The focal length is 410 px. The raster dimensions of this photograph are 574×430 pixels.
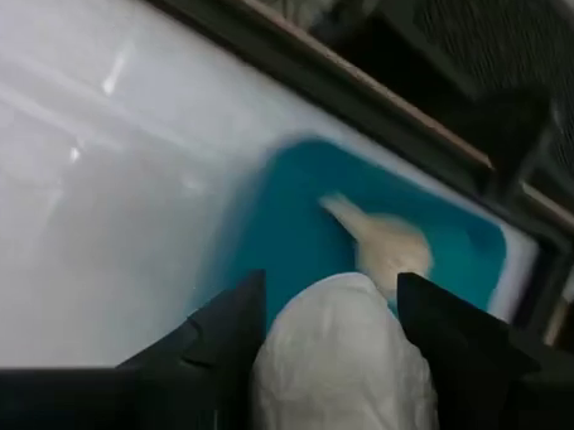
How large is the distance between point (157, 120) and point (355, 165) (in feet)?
0.323

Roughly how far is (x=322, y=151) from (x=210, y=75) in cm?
7.9

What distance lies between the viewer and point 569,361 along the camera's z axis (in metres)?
0.060

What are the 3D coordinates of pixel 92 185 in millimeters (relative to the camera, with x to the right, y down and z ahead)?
(-90, -13, 190)

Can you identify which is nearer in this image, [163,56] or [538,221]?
[163,56]

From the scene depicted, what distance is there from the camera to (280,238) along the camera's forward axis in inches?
8.69

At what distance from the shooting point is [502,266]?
0.611ft

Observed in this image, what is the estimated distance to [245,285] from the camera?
0.306 feet

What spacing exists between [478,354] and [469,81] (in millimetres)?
589

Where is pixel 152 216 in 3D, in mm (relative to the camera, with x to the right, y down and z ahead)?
(-65, 1, 199)

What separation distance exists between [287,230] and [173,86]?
0.303ft

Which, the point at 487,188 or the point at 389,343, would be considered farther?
the point at 487,188

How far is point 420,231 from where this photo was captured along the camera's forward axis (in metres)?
0.203

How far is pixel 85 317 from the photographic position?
0.194 metres

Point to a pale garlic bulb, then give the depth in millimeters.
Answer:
[341,346], 81 millimeters

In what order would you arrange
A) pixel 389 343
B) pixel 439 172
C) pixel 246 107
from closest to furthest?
pixel 389 343, pixel 246 107, pixel 439 172

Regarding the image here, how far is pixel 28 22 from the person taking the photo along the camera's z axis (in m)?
0.177

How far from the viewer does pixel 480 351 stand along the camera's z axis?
6.6 centimetres
